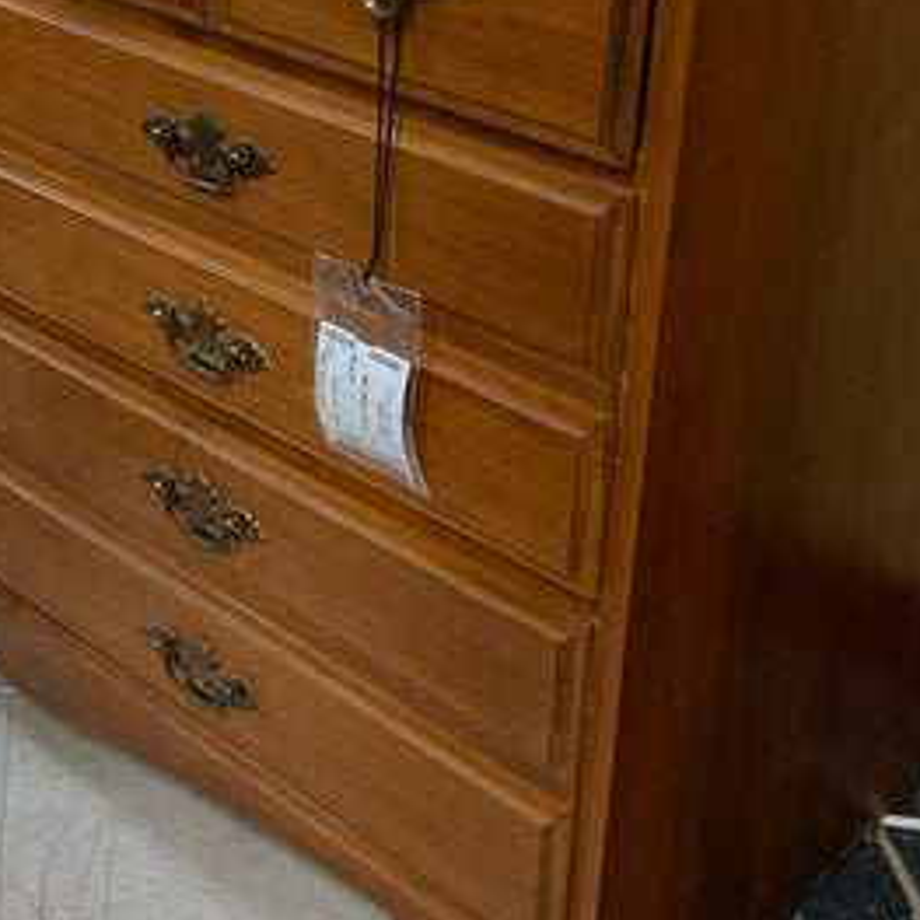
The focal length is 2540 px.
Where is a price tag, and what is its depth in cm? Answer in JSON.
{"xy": [365, 400], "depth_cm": 149.5}
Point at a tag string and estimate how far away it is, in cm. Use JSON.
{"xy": [390, 89], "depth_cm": 142.4}
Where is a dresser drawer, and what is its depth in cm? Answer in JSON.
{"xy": [295, 162], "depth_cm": 149.9}
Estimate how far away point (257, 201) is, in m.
1.535
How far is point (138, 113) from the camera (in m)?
1.594
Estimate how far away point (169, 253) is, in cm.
161.3
